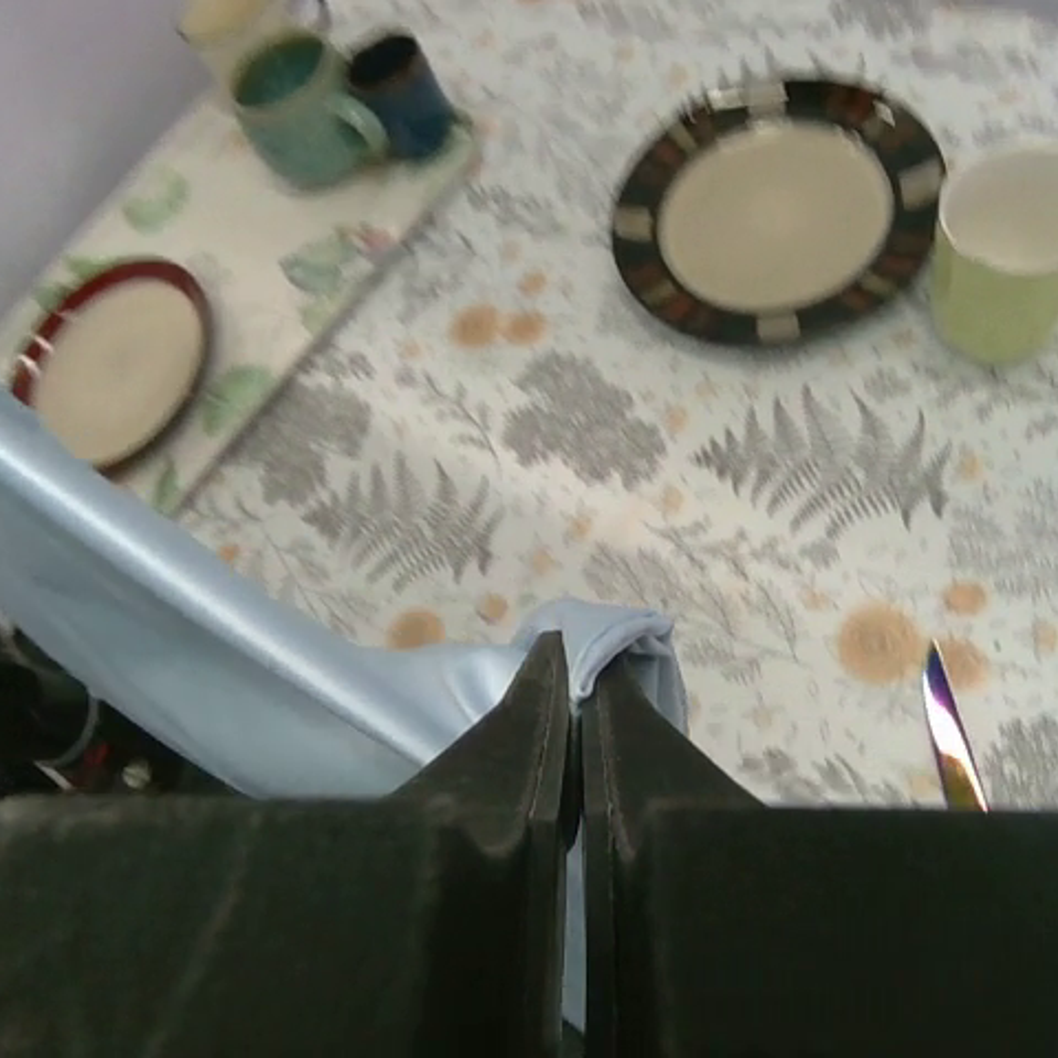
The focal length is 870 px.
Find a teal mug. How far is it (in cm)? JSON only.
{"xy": [305, 126], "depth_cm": 66.8}
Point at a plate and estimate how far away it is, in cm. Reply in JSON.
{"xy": [779, 210], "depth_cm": 59.9}
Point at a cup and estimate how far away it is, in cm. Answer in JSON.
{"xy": [1030, 214], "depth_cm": 45.2}
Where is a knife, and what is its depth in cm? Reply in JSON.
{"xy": [962, 783], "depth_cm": 45.5}
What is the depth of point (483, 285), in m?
0.659
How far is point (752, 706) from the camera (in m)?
0.499
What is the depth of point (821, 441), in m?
0.542
